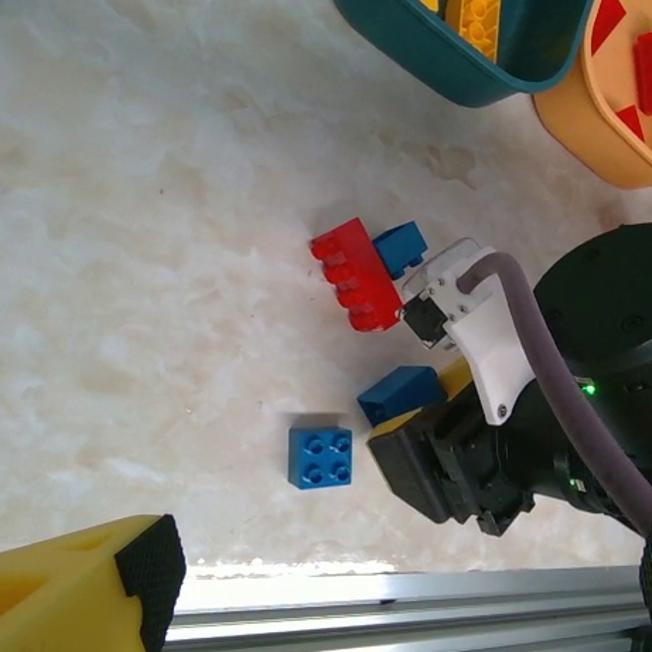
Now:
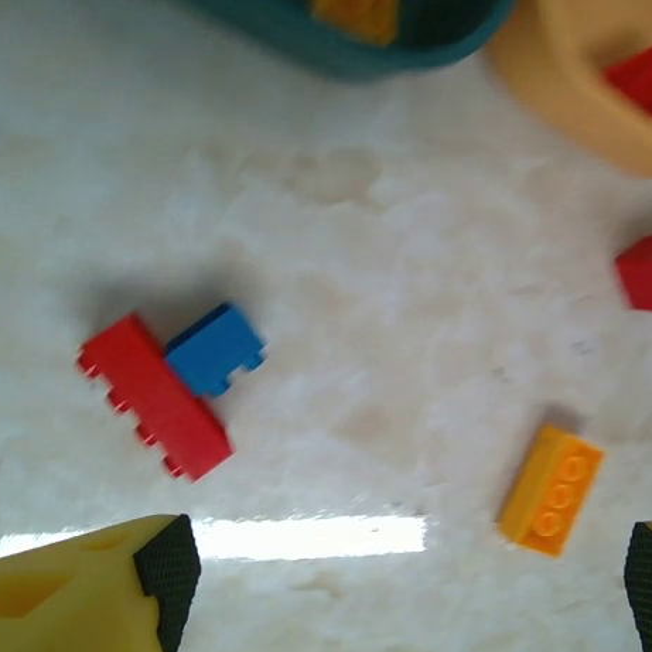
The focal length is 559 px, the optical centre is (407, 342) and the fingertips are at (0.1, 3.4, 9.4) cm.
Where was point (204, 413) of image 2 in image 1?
[392, 286]
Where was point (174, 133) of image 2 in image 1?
[364, 122]
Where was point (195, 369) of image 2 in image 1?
[390, 256]
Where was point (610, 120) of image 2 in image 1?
[619, 138]
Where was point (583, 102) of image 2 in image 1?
[605, 126]
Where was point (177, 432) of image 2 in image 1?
[377, 294]
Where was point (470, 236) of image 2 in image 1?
[524, 213]
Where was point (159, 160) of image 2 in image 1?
[355, 137]
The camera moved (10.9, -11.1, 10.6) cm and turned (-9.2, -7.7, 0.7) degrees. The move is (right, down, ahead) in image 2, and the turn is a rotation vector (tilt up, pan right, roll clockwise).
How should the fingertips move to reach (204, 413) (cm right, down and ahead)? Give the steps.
Same point in image 1: (392, 286)
Lens distortion: small
With the camera's turn undone = (392, 286) rotated by (9.2, 7.7, -0.7) degrees = (467, 192)
Parallax in x = 467 - 204 = 263 px
Pixels from centre = 467 - 407 = 60 px
Depth = (focal length * move right - pixels from centre * move ahead) / parallax = (559 * 10.9 - 60 * 10.6) / 263 = (6093.1 - 636) / 263 = 5457.1 / 263 = 20.7 cm
Right of the camera = (x - centre x) * depth / focal length = (204 - 407) * 20.7 / 559 = -7.5 cm
Down from the camera = (y - centre y) * depth / focal length = (413 - 342) * 20.7 / 559 = 2.6 cm
From the fingertips = (right, down, depth) - fingertips = (-7.5, 2.6, 20.7) - (0.1, 3.4, 9.4) = (-7.6, -0.8, 11.3) cm
Between the fingers? no
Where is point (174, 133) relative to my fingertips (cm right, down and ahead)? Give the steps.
Same point in image 1: (364, 122)
Lens distortion: small
With the camera's turn undone = (364, 122) rotated by (9.2, 7.7, -0.7) degrees = (435, 11)
Parallax in x = 435 - 174 = 261 px
Pixels from centre = 435 - 407 = 28 px
Depth = (focal length * move right - pixels from centre * move ahead) / parallax = (559 * 10.9 - 28 * 10.6) / 261 = (6093.1 - 296.8) / 261 = 5796.3 / 261 = 22.2 cm
Right of the camera ≈ -9.4 cm
Down from the camera ≈ -8.4 cm
From the fingertips = (right, down, depth) - fingertips = (-9.4, -8.4, 22.2) - (0.1, 3.4, 9.4) = (-9.5, -11.8, 12.8) cm
Between the fingers? no
